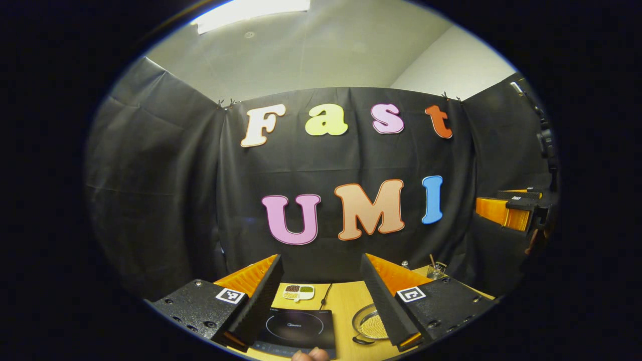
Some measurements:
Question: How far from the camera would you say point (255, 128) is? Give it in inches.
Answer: 33.9 inches

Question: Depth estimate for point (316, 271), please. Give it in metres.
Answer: 0.740 metres

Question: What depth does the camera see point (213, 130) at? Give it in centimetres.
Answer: 83.2 centimetres

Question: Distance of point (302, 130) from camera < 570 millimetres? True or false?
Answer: False

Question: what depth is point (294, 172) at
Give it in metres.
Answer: 0.786 metres

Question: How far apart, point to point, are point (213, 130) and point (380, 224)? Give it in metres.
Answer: 1.193 metres

